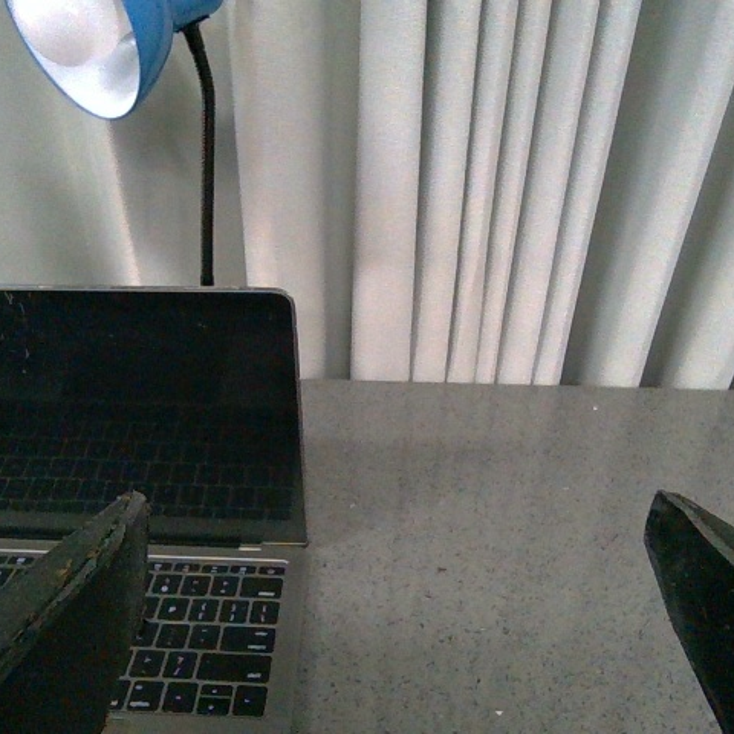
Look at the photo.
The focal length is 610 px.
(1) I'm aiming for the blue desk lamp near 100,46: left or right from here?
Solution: Left.
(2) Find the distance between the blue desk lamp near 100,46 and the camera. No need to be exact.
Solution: 0.36 meters.
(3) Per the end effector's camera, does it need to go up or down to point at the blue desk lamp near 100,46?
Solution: Up.
